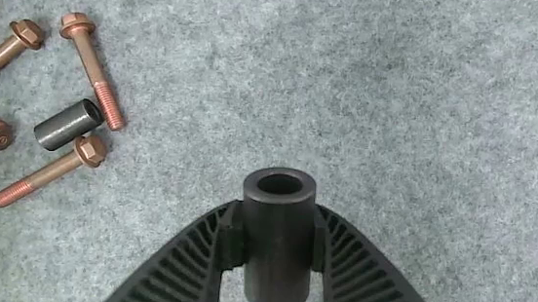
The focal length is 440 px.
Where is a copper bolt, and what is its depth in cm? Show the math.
Pixel: (77, 26)
Edge pixels: (69, 13), (123, 117)
Size in pixels = √((123 − 69)² + (117 − 13)²) = 117 px
Real size ≈ 6.8 cm
Distance = focal length × real size ÷ size in pixels = 440 × 6.8 ÷ 117 = 25.6 cm
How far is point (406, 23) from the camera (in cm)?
26.0
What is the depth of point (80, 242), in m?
0.26
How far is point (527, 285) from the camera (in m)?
0.24
